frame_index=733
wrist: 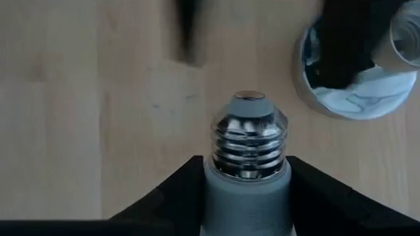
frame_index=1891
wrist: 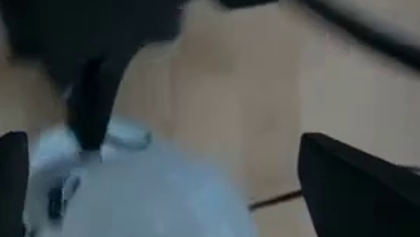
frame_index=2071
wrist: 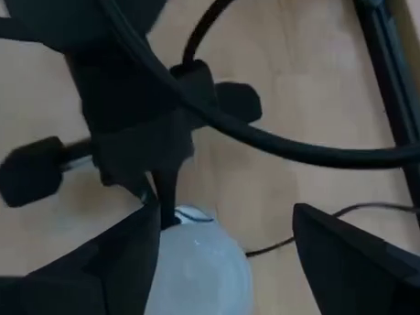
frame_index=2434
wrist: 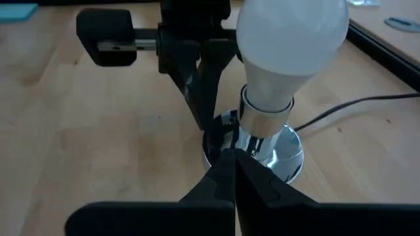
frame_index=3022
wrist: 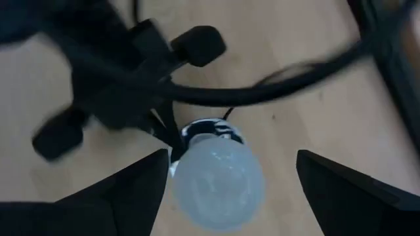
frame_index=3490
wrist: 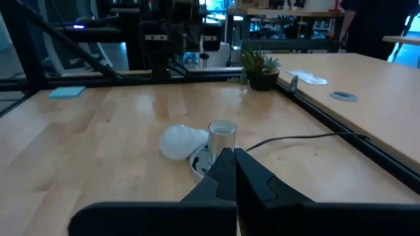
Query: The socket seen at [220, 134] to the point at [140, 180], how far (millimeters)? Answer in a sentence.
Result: Going straight from the socket seen at [220, 134] to the point at [140, 180] covers 142 mm.
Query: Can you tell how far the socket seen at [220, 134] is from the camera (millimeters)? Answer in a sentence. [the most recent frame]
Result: The depth at the socket seen at [220, 134] is 296 mm.
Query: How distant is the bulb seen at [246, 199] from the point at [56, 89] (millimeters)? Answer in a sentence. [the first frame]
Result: Between the point at [56, 89] and the bulb seen at [246, 199], the distance is 195 mm.
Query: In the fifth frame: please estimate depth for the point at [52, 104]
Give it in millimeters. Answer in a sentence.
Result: The photo places the point at [52, 104] at a depth of 262 mm.
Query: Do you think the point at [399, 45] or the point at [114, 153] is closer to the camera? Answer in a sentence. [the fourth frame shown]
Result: In the comparison between the point at [399, 45] and the point at [114, 153], the closer to the camera is the point at [114, 153].
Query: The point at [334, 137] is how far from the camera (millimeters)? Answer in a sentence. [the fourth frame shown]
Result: The distance between the lens and the point at [334, 137] is 242 mm.
